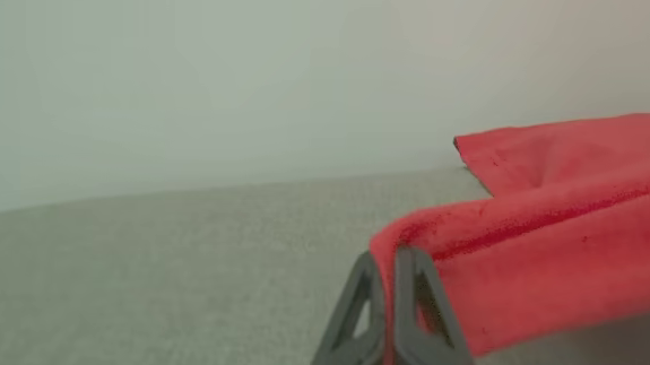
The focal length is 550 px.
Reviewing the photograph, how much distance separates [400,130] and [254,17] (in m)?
0.13

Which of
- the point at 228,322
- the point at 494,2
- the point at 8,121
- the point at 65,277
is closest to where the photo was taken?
the point at 228,322

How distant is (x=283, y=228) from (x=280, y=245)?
0.048 ft

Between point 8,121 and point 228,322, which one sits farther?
point 8,121

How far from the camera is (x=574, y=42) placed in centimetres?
37.9

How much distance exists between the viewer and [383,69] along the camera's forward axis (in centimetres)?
40.0

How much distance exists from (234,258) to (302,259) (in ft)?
0.10

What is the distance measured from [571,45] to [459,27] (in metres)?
0.08

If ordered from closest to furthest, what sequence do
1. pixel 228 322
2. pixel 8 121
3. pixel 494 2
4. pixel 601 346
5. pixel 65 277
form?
pixel 601 346
pixel 228 322
pixel 65 277
pixel 494 2
pixel 8 121

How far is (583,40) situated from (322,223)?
25.3 cm

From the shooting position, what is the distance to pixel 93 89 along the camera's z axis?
1.375ft

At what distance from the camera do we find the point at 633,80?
0.39 meters

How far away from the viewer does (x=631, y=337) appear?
15.9 centimetres

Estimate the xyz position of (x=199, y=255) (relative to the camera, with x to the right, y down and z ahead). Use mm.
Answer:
(-53, 32, 238)

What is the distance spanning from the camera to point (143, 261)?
0.24m

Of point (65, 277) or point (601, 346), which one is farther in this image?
point (65, 277)

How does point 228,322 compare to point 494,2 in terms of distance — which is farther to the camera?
point 494,2

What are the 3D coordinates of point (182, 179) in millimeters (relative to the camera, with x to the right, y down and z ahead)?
(-111, -1, 448)

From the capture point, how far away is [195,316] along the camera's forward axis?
0.20m

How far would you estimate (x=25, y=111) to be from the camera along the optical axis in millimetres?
429

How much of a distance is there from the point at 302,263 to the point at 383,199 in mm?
59

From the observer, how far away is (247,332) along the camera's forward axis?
0.19 metres

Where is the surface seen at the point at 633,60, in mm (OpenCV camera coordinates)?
(220, -88, 381)
